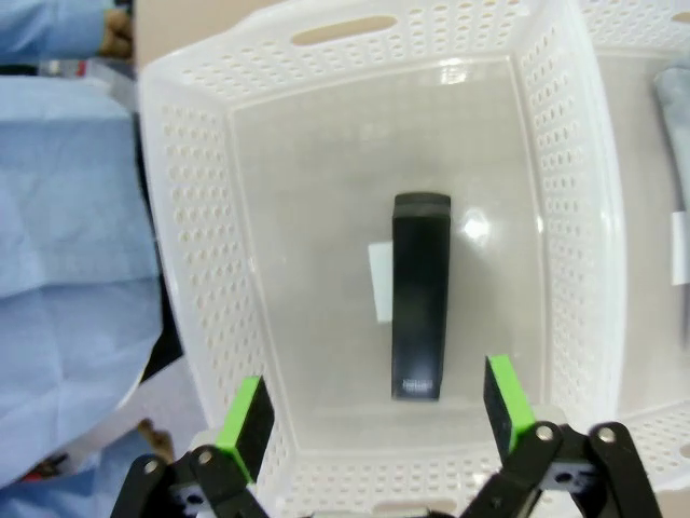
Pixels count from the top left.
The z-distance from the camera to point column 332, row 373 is 258 mm.
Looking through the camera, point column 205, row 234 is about 210 mm away.
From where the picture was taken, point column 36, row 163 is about 202 mm away.
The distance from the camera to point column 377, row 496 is 224 mm.
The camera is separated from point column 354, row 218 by 236 mm.
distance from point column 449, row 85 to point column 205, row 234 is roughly 166 mm
